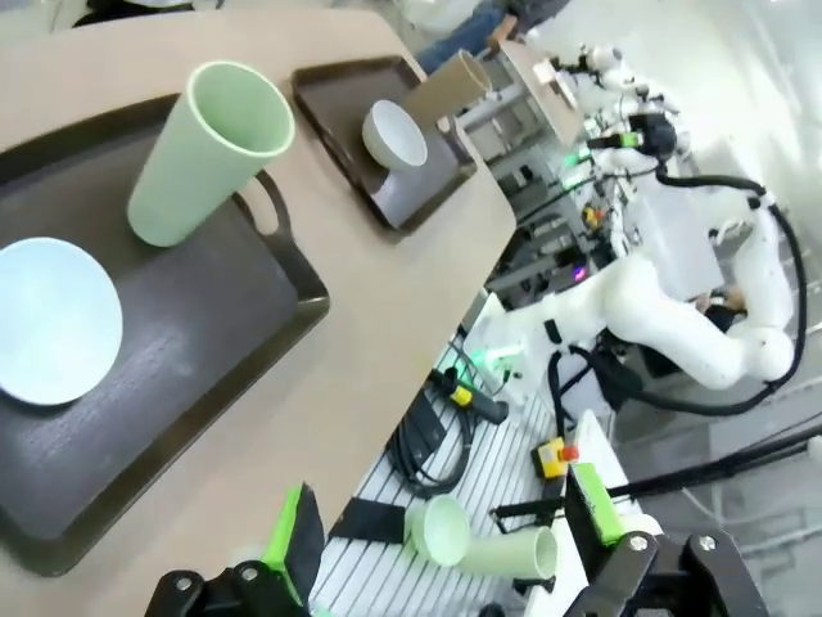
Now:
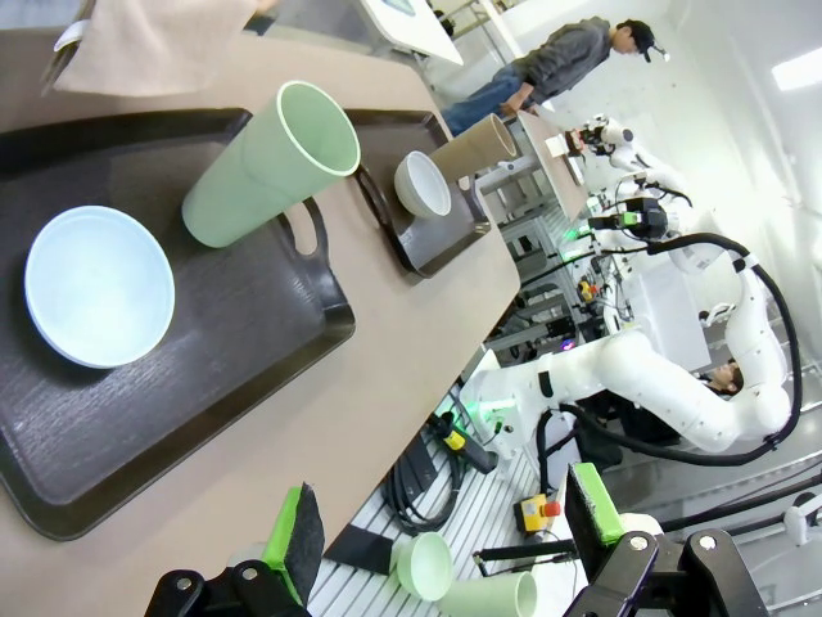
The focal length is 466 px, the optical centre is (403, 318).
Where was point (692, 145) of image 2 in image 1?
[685, 61]
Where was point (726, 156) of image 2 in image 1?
[721, 70]
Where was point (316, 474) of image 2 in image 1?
[307, 459]
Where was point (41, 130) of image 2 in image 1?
out of view
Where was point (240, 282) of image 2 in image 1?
[202, 276]
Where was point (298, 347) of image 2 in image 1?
[273, 332]
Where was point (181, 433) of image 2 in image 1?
[157, 446]
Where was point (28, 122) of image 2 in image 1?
out of view
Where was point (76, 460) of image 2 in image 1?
[56, 493]
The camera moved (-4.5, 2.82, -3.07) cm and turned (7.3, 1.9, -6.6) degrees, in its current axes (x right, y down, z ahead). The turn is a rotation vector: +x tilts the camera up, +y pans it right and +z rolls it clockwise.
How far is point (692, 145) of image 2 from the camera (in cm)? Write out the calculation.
Match in image 1: (685, 61)
Lens distortion: too large to triangulate
Depth ≈ 326.4 cm
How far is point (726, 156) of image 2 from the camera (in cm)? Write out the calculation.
Match in image 1: (721, 70)
Lens distortion: too large to triangulate
Depth ≈ 318.0 cm
